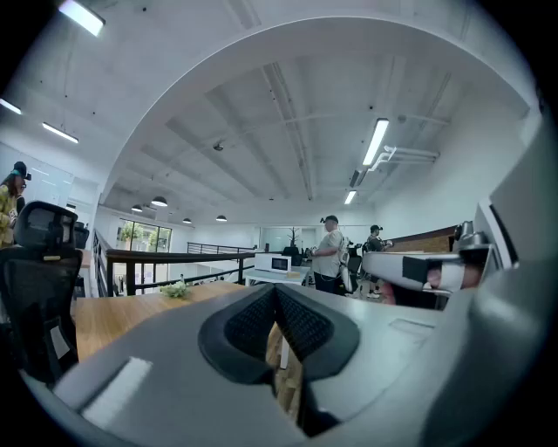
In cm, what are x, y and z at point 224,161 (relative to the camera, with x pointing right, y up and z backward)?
(-167.0, 195.8, -385.1)

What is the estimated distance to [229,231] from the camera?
22.682ft

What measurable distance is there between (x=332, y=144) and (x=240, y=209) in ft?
18.218

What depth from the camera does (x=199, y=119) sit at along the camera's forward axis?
2196 millimetres

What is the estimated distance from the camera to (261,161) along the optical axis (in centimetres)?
367.8

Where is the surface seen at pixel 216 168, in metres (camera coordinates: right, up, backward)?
(-2.094, 1.858, -4.197)

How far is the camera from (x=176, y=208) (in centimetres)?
596.3

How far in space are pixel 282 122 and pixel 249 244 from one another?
5719 millimetres

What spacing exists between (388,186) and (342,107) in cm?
386.6

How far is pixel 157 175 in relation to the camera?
396.1 centimetres

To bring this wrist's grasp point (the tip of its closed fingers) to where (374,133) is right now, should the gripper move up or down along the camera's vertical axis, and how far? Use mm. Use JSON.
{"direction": "up", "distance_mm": 1523}

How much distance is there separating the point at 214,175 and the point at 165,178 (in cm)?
210.8

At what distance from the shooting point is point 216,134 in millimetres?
2735

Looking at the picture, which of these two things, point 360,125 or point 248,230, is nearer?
point 360,125

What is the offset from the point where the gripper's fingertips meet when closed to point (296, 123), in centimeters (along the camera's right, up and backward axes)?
(40.1, 202.9, -215.5)

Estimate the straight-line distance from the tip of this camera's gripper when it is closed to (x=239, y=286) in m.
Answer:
1.236

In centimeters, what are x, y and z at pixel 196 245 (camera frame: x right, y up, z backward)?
(-458.6, -137.1, -682.6)

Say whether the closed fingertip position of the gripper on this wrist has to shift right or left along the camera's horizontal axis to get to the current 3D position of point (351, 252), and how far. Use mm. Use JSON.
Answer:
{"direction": "right", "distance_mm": 1466}

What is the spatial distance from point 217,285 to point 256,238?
5.531 meters

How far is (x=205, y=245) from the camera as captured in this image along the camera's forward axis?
270.26 inches

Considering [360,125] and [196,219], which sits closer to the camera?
[360,125]

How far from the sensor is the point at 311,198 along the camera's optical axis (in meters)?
5.964

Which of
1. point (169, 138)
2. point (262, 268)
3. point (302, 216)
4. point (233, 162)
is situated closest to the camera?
point (262, 268)

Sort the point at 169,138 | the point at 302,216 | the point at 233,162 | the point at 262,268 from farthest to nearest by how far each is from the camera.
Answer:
the point at 302,216, the point at 233,162, the point at 169,138, the point at 262,268

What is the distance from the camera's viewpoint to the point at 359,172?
2.691m

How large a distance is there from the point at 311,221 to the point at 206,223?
5.906 metres

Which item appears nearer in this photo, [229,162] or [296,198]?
[229,162]
